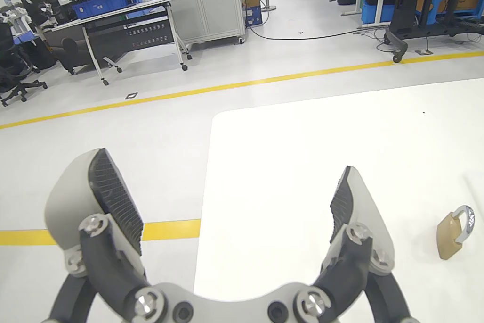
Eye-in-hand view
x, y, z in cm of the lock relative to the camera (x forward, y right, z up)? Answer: (22.6, 23.3, -8.3)
